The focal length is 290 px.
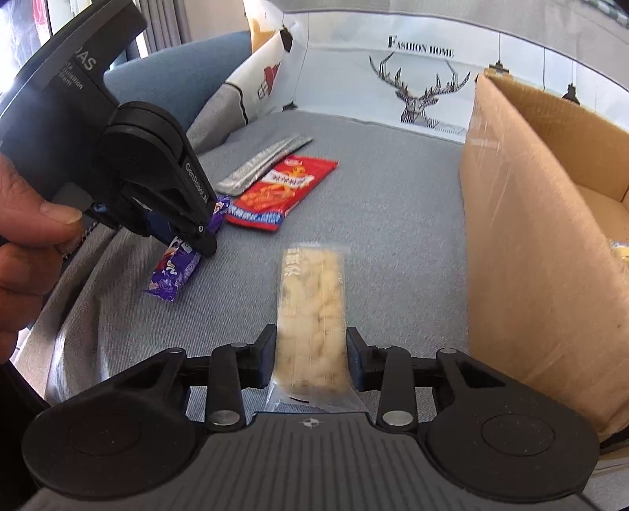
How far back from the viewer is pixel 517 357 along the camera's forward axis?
0.335 feet

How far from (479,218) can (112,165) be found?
0.252 m

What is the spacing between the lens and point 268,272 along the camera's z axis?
0.750ft

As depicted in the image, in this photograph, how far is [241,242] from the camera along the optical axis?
0.253 m

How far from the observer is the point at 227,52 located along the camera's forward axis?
1.167 ft

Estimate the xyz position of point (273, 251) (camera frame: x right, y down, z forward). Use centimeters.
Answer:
(-3.2, -1.0, 24.4)

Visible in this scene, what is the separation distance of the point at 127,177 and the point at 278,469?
13.8 cm

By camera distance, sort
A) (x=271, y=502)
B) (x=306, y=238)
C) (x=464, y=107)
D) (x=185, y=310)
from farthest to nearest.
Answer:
1. (x=464, y=107)
2. (x=306, y=238)
3. (x=185, y=310)
4. (x=271, y=502)

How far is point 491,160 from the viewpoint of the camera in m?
0.187

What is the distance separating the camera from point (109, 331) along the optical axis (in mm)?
185

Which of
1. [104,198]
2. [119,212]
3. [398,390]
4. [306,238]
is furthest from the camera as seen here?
[306,238]

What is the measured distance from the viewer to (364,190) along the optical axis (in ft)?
0.982

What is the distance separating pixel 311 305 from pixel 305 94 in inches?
19.60

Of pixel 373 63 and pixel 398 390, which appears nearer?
pixel 398 390

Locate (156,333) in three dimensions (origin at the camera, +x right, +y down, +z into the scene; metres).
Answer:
(-0.115, 0.052, 0.193)

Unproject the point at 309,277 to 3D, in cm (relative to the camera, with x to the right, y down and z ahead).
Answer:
(-0.1, 0.8, 16.8)

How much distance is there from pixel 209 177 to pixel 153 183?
0.207 metres

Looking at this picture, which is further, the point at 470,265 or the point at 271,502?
the point at 470,265

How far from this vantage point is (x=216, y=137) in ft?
1.194

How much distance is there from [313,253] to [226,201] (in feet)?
0.417

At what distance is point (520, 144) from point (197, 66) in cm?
38.6

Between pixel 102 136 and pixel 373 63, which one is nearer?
pixel 102 136

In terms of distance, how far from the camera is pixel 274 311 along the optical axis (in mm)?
204
